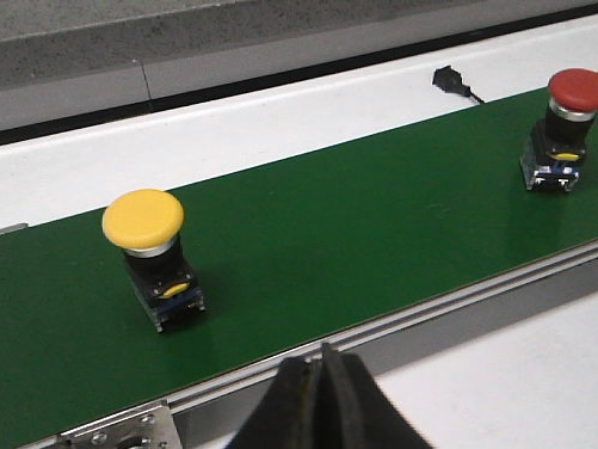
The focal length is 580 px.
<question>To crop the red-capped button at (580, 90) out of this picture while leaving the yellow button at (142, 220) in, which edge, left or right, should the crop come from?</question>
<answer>Right</answer>
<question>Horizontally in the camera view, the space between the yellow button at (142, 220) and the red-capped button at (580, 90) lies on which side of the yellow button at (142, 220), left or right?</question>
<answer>Right</answer>
